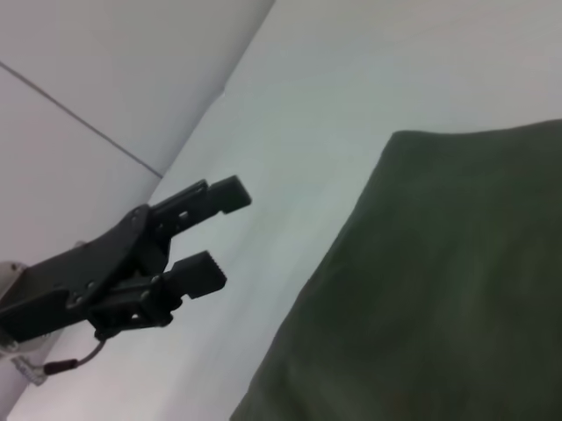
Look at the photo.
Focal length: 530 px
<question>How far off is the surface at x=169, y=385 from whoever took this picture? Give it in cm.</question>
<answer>That's 45.8 cm.</answer>
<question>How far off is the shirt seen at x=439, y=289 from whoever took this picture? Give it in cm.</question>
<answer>That's 29.9 cm.</answer>
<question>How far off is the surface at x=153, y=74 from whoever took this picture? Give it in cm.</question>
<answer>That's 77.9 cm.</answer>
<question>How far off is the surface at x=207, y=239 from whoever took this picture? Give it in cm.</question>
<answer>That's 56.5 cm.</answer>
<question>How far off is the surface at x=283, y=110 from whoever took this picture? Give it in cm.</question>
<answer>That's 60.9 cm.</answer>
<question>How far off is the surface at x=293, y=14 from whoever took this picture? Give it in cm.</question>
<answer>That's 76.6 cm.</answer>
